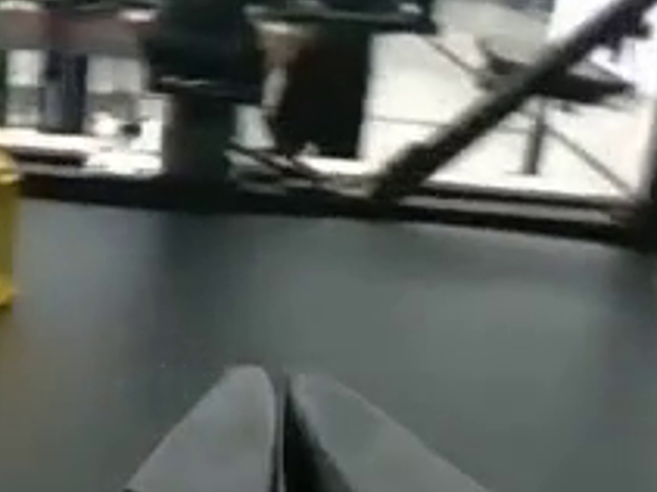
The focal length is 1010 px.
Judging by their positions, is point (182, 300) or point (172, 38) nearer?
point (182, 300)

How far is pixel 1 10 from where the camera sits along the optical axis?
1.523 feet

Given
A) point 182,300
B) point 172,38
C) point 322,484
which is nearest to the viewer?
point 322,484

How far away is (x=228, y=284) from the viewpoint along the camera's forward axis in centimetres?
62.7

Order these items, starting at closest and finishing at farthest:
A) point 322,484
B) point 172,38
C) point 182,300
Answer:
point 322,484 < point 182,300 < point 172,38

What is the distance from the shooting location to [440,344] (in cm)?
58.7

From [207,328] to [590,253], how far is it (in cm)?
33.0

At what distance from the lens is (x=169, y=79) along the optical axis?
71.7 cm

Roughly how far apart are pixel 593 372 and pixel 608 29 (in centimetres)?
30.2

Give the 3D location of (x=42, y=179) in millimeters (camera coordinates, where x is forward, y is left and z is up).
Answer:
(732, 214, 50)

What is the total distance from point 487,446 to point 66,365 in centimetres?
20.9

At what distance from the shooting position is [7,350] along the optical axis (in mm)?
510

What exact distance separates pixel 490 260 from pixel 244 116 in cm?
20.6

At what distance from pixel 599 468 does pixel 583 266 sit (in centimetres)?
27.9

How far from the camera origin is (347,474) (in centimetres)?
8.0

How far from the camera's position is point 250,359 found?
53.6cm

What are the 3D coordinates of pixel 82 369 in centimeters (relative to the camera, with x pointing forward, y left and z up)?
(50.4, 12.6, -6.3)

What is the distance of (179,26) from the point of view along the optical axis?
0.693 m

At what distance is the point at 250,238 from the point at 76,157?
0.567ft

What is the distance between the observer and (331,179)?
2.615 feet

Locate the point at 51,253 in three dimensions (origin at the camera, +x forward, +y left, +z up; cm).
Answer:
(63.3, 17.9, -0.5)

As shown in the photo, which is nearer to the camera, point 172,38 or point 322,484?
point 322,484
